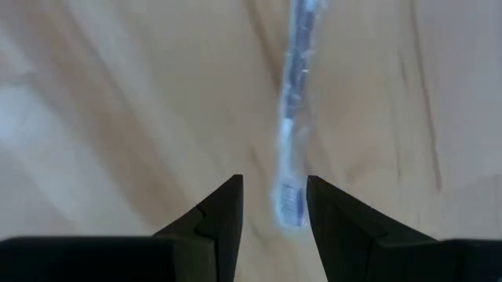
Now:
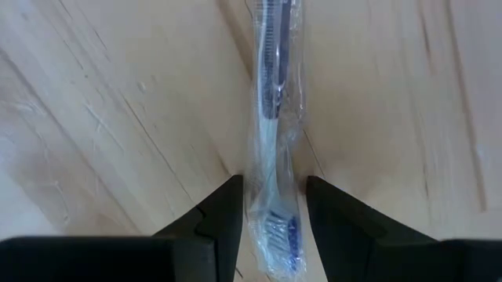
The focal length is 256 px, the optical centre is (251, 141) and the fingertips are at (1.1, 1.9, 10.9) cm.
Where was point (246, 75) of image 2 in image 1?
[272, 82]
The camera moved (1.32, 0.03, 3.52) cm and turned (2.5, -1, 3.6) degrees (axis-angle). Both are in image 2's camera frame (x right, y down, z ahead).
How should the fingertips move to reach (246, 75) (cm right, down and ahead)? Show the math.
In image 1: (272, 82)
Lens distortion: small
Without the rotation = (272, 82) rotated by (-2.5, 1, -3.6) degrees = (273, 92)
Disparity in x = 273 - 246 = 27 px
Pixels from centre = 273 - 251 = 22 px
Depth = (focal length * move right - pixels from centre * move ahead) / disparity = (256 * 1.32 - 22 * 3.52) / 27 = (337.92 - 77.44) / 27 = 260.48 / 27 = 9.6 cm
Right of the camera = (x - centre x) * depth / focal length = (246 - 251) * 9.6 / 256 = -0.2 cm
Down from the camera = (y - centre y) * depth / focal length = (75 - 141) * 9.6 / 256 = -2.5 cm
From the fingertips = (right, down, depth) - fingertips = (-0.2, -2.5, 9.6) - (1.1, 1.9, 10.9) = (-1.3, -4.4, -1.3) cm
Between the fingers? no
